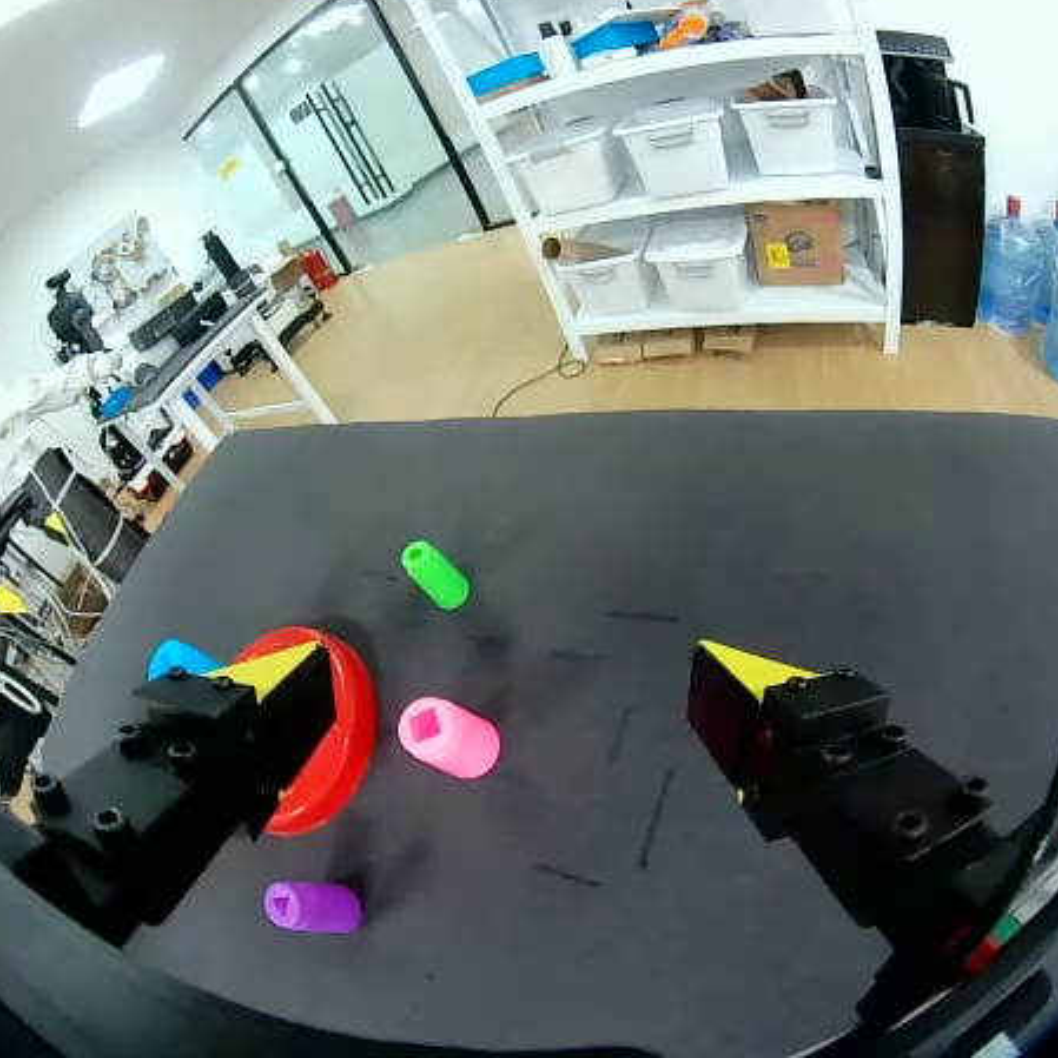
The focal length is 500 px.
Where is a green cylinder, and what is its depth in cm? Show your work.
Location: (439, 576)
Edges: (407, 546), (462, 601)
Apparent size = √((462 - 407)² + (601 - 546)²) = 78 px
Actual size ≈ 5.5 cm
Depth = focal length × actual size / apparent size = 500 × 5.5 / 78 = 35.3 cm
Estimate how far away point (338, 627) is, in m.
0.377
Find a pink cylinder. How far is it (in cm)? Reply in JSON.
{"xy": [448, 738], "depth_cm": 22.6}
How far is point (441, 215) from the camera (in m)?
3.340
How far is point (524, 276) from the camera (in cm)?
246.5
